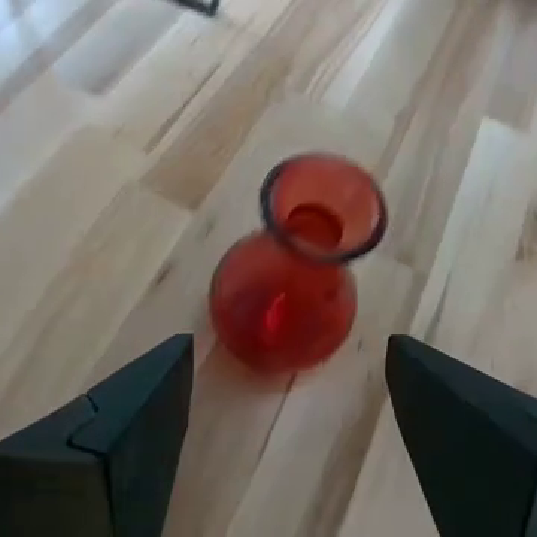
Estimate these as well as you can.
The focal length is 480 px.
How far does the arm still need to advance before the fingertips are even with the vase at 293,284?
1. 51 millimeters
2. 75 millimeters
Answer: 2.
